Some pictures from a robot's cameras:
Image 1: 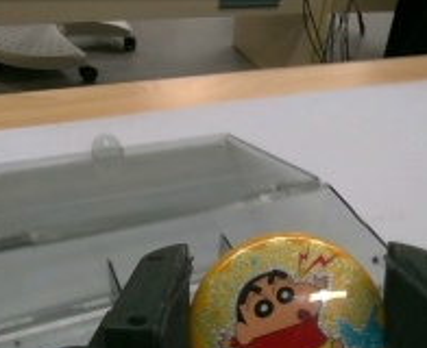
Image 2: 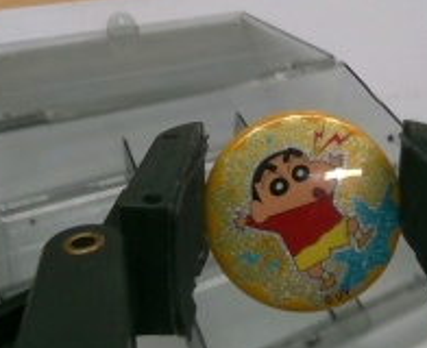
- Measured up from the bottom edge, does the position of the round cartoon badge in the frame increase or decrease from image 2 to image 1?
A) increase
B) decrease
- B) decrease
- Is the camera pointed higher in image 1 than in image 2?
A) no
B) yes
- B) yes
